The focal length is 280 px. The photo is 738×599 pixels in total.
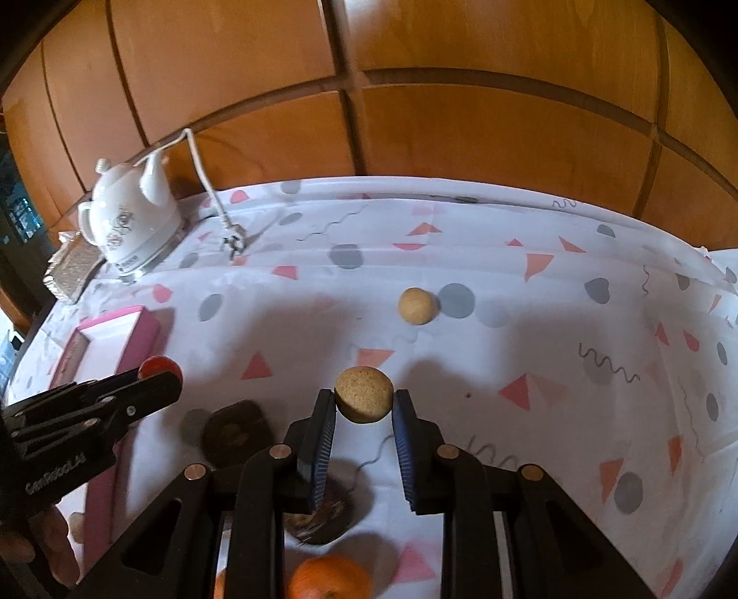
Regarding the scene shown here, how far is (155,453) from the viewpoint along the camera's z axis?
15.6 cm

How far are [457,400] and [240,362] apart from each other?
0.522ft

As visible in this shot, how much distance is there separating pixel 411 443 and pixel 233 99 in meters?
0.415

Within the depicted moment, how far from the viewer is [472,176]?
11.29 inches

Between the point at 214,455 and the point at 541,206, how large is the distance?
1.277 feet

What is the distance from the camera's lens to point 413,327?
20.6 cm

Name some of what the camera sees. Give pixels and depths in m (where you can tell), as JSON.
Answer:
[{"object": "tan round fruit", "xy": [363, 393], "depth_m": 0.115}, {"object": "orange", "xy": [330, 578]}]

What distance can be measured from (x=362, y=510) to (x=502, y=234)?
272 mm

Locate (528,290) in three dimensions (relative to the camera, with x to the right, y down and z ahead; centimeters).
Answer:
(13.8, -2.6, 20.6)

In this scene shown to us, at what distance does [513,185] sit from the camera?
27.7 cm

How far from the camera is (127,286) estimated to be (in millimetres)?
320

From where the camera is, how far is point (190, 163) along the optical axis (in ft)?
1.126

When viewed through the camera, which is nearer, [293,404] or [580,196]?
[293,404]

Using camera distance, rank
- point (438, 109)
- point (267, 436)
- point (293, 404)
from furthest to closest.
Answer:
1. point (438, 109)
2. point (293, 404)
3. point (267, 436)

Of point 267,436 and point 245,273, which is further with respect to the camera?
point 245,273

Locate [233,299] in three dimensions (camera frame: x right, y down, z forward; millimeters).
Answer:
(-119, -21, 242)

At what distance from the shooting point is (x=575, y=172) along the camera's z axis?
0.756 feet

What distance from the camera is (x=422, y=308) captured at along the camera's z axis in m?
0.198
